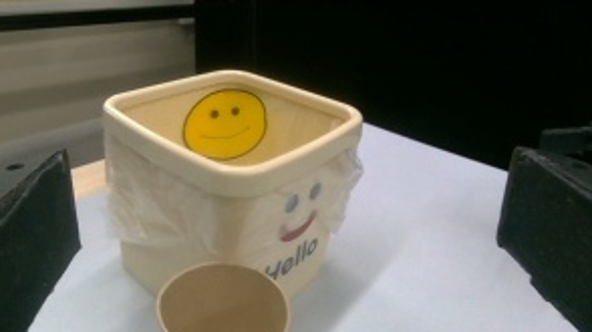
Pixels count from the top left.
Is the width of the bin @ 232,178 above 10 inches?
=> no
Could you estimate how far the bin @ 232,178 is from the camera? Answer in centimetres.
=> I'd say 24.6 centimetres.
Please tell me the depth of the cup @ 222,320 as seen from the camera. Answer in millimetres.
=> Maybe 281 millimetres.
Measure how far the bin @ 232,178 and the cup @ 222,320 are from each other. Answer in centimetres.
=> 10.2 centimetres
